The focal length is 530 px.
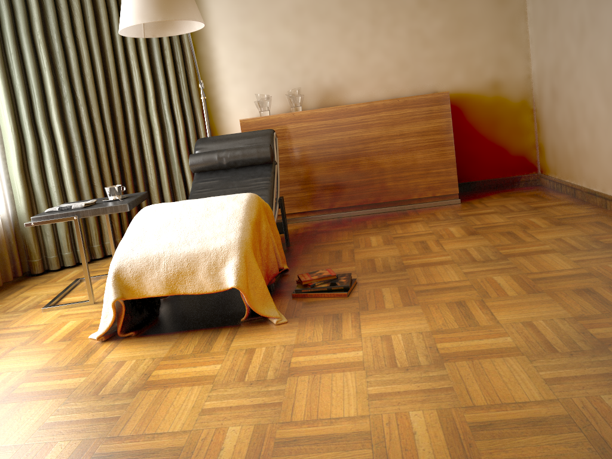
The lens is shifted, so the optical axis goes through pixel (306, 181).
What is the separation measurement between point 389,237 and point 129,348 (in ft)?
5.99

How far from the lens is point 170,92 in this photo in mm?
4338

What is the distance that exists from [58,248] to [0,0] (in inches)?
68.0

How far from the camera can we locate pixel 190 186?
4.41 metres

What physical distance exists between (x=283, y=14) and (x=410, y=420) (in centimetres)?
377

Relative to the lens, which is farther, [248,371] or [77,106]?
[77,106]

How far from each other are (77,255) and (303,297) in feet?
6.96

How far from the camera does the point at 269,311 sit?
2.27 meters

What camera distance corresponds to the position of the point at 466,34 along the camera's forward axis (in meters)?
4.47

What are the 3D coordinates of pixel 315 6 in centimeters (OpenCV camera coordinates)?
(8, -151, 452)

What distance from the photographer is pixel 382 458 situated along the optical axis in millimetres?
1309

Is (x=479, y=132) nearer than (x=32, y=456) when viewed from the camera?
No

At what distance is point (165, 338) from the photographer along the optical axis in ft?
7.42

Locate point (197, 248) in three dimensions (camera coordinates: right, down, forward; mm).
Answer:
(-466, 285, 2269)

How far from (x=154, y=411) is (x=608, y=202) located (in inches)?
120

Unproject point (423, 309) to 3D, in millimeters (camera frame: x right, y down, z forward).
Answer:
(489, 533, 2198)

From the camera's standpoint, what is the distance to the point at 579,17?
3511 mm

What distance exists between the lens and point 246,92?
466cm

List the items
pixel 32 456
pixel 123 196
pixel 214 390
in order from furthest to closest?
1. pixel 123 196
2. pixel 214 390
3. pixel 32 456

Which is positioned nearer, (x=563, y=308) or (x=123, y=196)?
(x=563, y=308)

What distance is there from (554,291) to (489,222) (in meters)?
1.32

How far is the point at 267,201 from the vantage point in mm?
3290

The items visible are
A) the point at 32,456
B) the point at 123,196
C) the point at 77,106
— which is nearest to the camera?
the point at 32,456
